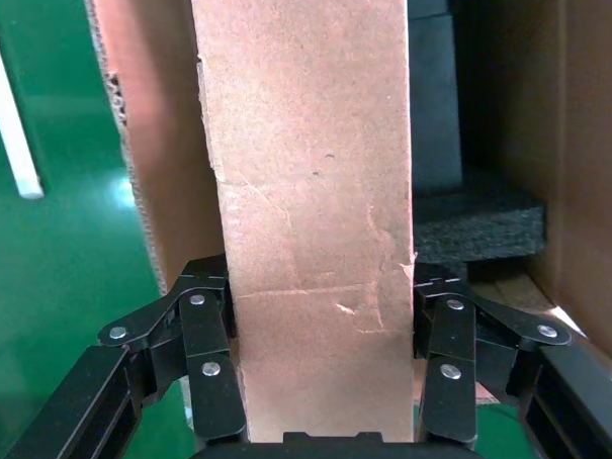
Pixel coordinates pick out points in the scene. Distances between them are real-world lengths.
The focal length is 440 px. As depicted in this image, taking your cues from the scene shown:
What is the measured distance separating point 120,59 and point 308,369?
192 mm

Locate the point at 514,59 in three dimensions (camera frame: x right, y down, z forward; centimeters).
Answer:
(18.2, -15.0, 40.1)

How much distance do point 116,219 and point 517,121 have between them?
1161 mm

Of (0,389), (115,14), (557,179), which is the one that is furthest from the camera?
(0,389)

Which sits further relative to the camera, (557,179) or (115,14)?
(557,179)

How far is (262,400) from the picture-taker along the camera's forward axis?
0.14 m

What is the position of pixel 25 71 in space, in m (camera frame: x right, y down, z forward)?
(-0.772, -0.437, 1.155)

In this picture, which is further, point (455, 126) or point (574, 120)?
point (455, 126)

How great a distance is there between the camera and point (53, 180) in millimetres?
1267

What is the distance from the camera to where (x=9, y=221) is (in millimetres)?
1340

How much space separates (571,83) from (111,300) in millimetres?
1403

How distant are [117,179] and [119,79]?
1112 millimetres

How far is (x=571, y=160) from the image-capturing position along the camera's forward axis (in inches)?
12.92

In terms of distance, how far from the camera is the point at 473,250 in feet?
1.26

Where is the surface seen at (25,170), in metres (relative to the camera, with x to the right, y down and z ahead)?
(-0.844, -0.179, 1.260)

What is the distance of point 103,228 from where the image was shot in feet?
4.28

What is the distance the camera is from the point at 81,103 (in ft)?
3.85

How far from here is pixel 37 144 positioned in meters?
1.23

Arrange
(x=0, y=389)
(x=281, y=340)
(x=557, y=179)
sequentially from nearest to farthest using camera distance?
1. (x=281, y=340)
2. (x=557, y=179)
3. (x=0, y=389)

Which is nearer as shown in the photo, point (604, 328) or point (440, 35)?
point (604, 328)

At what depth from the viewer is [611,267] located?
291 millimetres

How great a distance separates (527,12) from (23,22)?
124.2 cm
